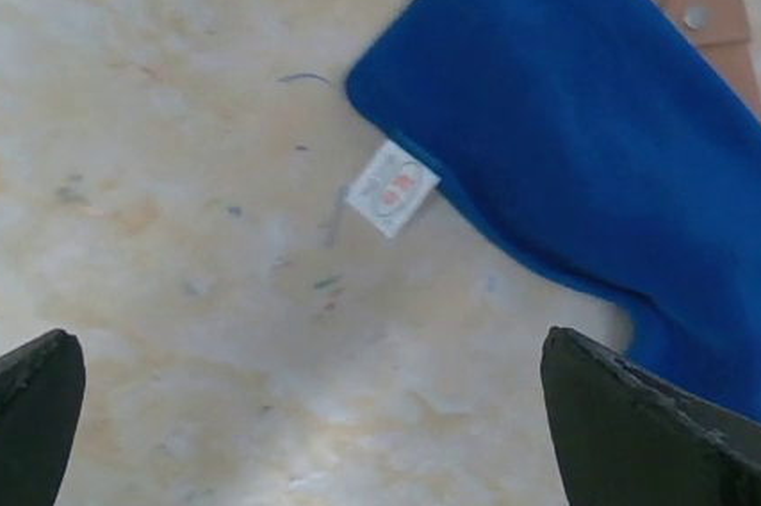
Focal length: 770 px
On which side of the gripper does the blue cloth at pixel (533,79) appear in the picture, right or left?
right
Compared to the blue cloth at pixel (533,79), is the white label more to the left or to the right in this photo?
left
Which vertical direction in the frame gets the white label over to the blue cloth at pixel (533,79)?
up
